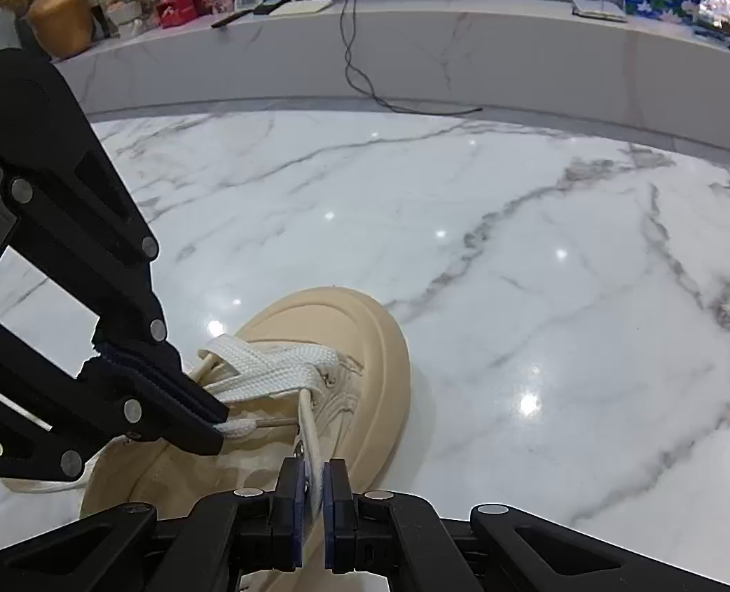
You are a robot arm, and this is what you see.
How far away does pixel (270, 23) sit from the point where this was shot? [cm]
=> ~155.2 centimeters.
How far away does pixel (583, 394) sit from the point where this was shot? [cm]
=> ~27.2 centimeters.
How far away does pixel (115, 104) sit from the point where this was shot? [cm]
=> ~202.7 centimeters.
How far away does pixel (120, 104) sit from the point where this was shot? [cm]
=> ~201.3 centimeters.
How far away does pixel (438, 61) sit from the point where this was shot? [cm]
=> ~145.6 centimeters.
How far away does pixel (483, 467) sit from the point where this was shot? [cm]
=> ~24.8 centimeters.
